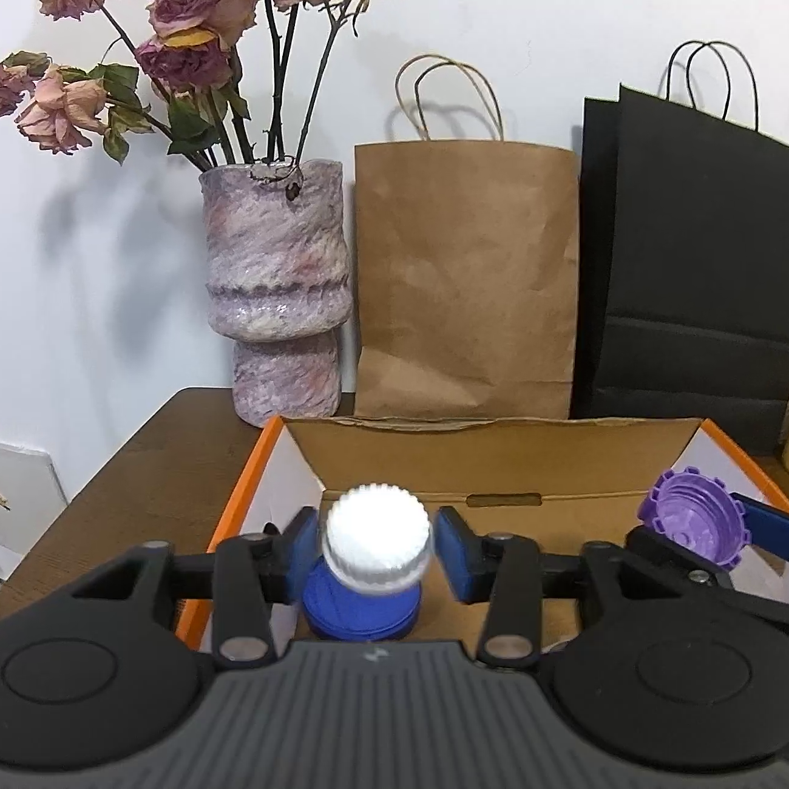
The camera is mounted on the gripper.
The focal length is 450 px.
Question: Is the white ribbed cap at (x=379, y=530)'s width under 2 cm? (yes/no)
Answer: no

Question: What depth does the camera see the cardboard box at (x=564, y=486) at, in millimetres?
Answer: about 318 mm

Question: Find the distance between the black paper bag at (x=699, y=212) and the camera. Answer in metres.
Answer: about 0.284 m

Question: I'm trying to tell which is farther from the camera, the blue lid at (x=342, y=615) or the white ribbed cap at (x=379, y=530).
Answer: the blue lid

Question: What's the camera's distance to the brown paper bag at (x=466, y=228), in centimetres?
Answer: about 36.4 cm

